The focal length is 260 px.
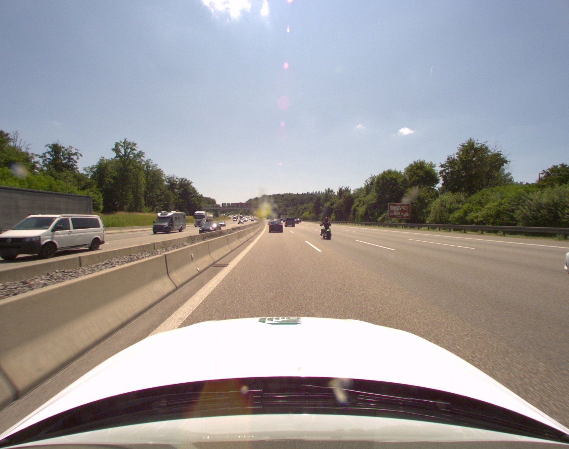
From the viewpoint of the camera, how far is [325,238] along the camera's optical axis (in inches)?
793

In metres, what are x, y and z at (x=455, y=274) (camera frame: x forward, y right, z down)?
(6.97, 4.43, 1.27)

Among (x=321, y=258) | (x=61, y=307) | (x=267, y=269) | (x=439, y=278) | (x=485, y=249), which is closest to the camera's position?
(x=61, y=307)

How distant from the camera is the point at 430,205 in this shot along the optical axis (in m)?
41.9

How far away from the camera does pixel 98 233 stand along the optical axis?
47.8 ft

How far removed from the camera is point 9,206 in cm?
1631

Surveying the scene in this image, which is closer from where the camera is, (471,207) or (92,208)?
(92,208)

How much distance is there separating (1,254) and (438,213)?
41215mm

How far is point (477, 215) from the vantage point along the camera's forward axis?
29840mm

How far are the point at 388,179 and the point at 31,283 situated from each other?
59.6 m

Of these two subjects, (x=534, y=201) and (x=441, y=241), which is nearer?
(x=441, y=241)

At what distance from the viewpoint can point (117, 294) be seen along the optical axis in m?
3.99

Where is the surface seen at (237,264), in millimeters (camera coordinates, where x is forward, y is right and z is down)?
(8921, -1609, 1349)

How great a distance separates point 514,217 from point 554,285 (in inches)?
978

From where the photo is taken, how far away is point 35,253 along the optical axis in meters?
7.18

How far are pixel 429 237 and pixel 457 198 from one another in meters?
21.1

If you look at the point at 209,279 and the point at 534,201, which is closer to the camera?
the point at 209,279

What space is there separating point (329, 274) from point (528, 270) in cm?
532

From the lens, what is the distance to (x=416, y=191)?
143ft

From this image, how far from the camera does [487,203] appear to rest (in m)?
29.9

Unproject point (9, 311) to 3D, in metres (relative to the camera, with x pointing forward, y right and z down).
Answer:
(2.37, -2.57, 0.80)

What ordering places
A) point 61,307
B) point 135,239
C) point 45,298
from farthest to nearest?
1. point 135,239
2. point 61,307
3. point 45,298

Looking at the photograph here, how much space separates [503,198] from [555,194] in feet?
17.6
